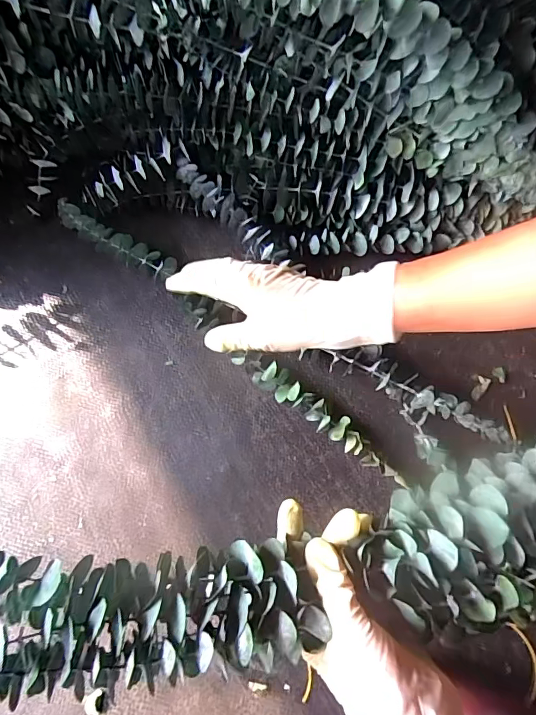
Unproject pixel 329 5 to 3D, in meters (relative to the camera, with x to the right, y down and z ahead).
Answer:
(0.042, -0.237, 0.296)

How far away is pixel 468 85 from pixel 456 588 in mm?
396

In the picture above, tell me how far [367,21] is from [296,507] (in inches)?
13.50

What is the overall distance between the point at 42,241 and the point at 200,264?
256 mm

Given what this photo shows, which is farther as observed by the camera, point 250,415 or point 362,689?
point 250,415

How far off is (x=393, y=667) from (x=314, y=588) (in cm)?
5.9

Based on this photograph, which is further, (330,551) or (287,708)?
(287,708)

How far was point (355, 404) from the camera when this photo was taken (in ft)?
1.592

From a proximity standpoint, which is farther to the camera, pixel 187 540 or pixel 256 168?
pixel 256 168

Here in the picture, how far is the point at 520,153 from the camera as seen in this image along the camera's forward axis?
43.5cm

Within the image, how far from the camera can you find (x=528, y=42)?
1.439 ft

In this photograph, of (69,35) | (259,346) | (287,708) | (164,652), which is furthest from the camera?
(69,35)

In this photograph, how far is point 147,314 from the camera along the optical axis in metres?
0.510

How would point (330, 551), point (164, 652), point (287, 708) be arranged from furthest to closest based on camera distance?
point (287, 708), point (330, 551), point (164, 652)

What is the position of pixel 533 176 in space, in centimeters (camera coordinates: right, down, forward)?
(27.3, -18.6, 45.1)

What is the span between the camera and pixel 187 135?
47.4cm

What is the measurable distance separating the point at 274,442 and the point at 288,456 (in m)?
0.021

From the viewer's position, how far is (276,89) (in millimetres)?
428

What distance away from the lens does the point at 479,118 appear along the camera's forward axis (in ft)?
1.307

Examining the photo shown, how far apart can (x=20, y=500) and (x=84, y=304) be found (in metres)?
0.221

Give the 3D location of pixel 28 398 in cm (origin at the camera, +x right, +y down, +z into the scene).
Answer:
(-26.0, 4.4, 47.8)

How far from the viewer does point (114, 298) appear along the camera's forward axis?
515mm

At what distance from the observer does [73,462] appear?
18.11 inches
